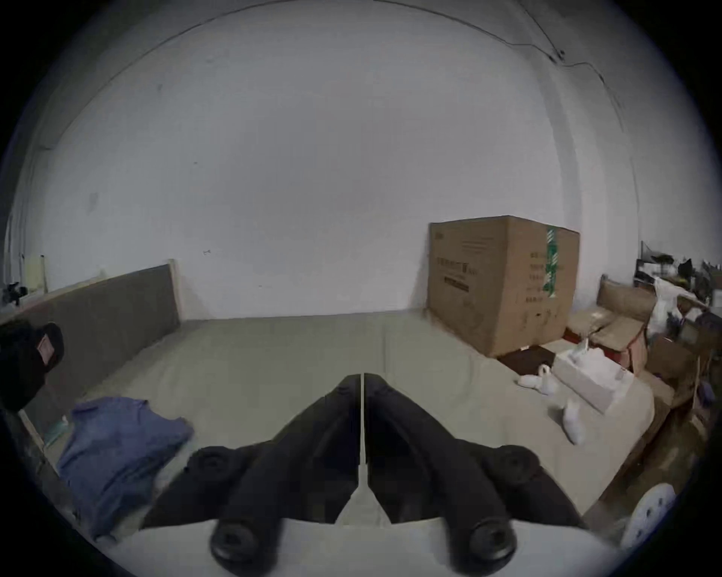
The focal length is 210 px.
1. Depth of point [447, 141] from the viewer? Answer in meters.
0.995 meters.
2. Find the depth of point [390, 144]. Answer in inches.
38.5 inches.
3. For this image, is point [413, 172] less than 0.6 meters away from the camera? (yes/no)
No.
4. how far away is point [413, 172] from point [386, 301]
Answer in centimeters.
73.2 centimeters.
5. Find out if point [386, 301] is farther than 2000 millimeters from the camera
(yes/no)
No.
